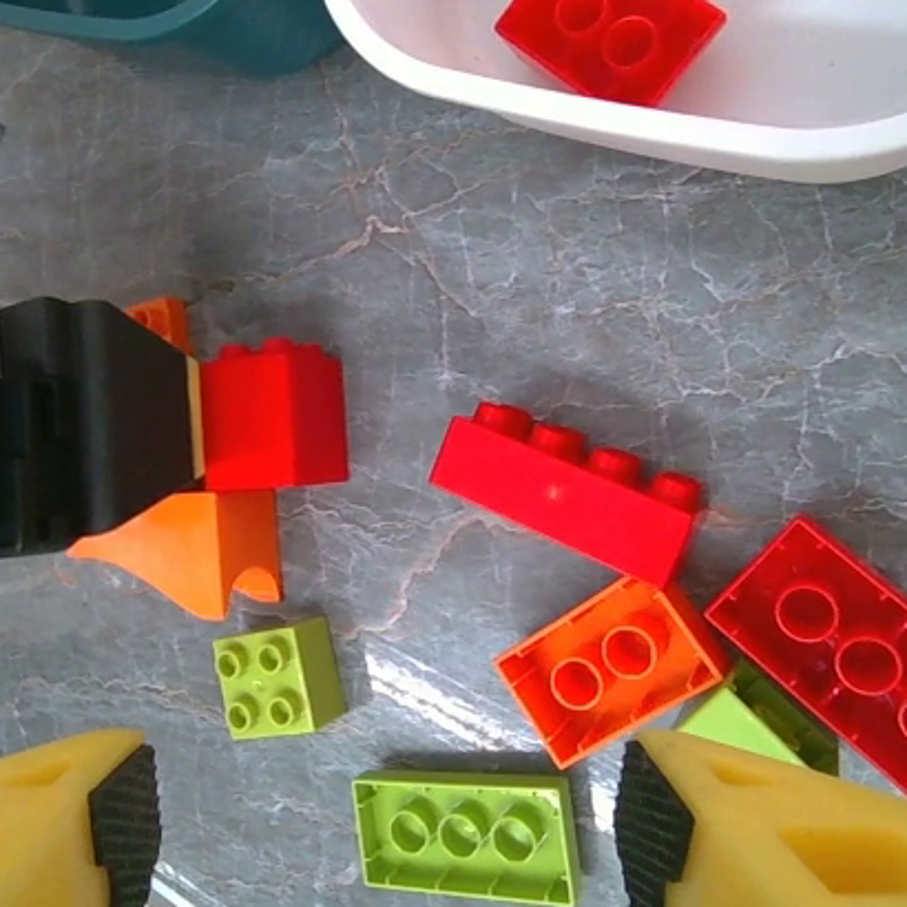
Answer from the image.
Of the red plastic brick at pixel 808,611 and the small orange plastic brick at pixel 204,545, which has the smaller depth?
red plastic brick
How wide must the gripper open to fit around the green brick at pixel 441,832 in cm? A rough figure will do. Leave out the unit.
3
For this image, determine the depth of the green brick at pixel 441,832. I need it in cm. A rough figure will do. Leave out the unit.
24
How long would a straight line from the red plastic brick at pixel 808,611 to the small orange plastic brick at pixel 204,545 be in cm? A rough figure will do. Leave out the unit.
16
